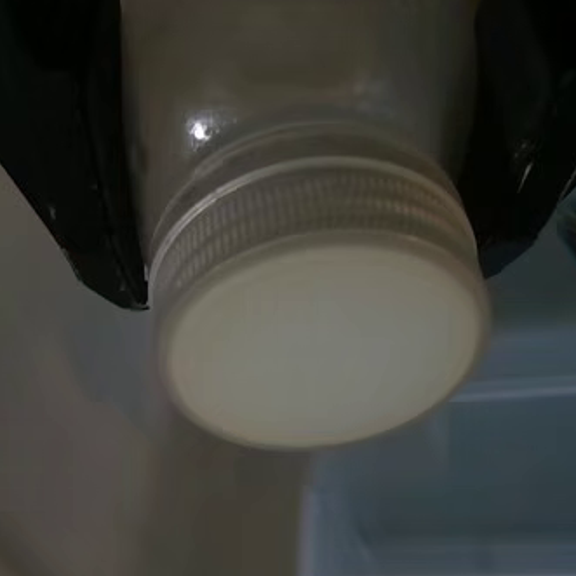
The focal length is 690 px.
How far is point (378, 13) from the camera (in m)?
0.07
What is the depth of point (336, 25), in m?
0.07
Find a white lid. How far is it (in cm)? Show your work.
Pixel: (321, 291)
Edges: (161, 317), (484, 290)
Size in the image = √((484 − 161)² + (317 − 290)²) = 324 px
Real size ≈ 3.2 cm
Distance from the camera = focal length × real size / size in the image = 690 × 3.2 / 324 = 6.8 cm
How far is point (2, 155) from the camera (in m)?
0.07
